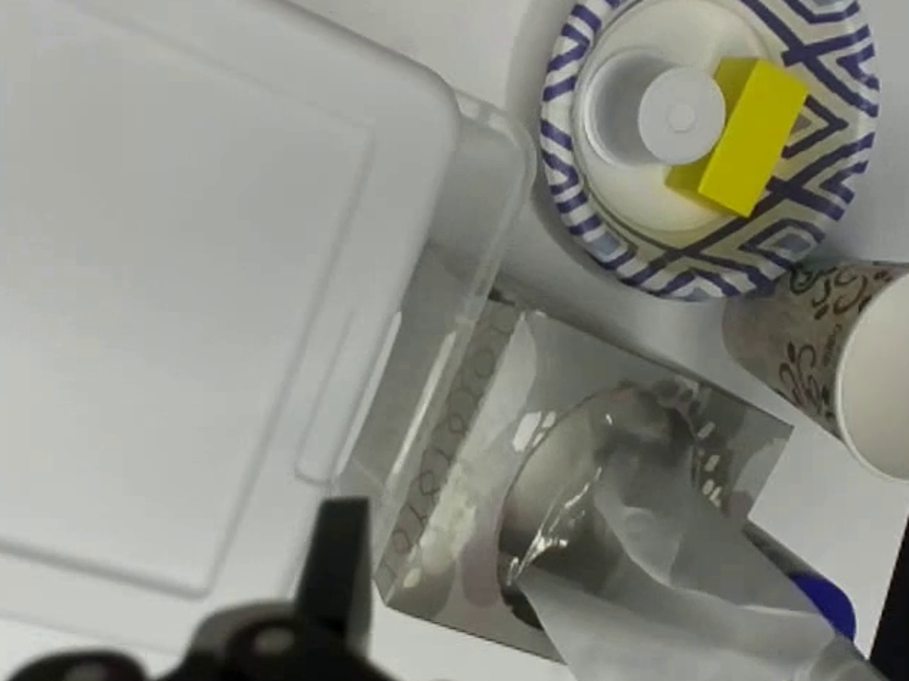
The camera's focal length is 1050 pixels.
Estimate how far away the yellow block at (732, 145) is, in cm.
42.4
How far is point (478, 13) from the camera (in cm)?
43.2
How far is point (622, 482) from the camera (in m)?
0.353
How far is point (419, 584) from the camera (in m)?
0.373
